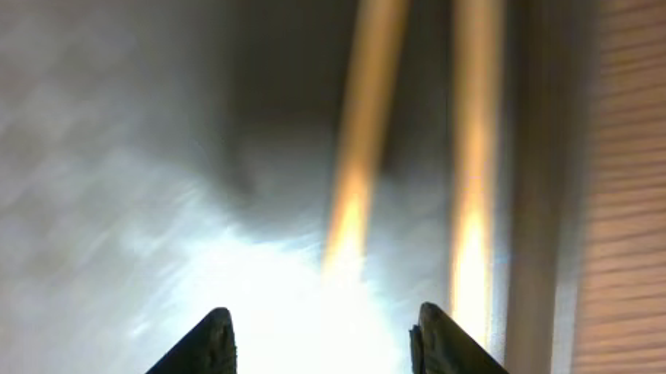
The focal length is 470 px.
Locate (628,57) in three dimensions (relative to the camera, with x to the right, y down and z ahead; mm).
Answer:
(76, -33, 122)

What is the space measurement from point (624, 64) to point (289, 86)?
0.086 meters

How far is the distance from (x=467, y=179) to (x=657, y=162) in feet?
0.176

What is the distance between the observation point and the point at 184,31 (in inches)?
4.55

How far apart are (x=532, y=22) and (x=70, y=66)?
117 mm

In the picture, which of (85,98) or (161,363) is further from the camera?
(85,98)

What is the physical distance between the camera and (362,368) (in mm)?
142

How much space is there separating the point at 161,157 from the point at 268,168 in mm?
29

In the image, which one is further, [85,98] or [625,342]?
[625,342]

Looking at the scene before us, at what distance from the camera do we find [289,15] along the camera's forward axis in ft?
0.378

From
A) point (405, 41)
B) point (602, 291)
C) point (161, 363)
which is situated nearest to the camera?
point (161, 363)

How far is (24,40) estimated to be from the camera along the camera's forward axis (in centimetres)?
11.4

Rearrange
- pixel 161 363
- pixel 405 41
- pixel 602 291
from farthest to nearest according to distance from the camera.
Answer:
1. pixel 602 291
2. pixel 405 41
3. pixel 161 363

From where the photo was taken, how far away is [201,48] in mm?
117

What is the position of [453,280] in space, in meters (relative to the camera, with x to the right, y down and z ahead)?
(0.034, 0.026, 0.135)

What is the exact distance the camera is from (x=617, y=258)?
0.448ft

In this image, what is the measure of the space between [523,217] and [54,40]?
0.130 meters

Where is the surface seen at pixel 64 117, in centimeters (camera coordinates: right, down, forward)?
(-7.0, -1.8, 12.0)

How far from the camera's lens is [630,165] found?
0.427 feet

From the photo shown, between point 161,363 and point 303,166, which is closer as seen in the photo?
point 161,363

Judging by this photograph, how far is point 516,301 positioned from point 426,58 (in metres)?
0.072

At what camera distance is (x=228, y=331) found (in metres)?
0.092

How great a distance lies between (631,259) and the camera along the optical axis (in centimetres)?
13.7
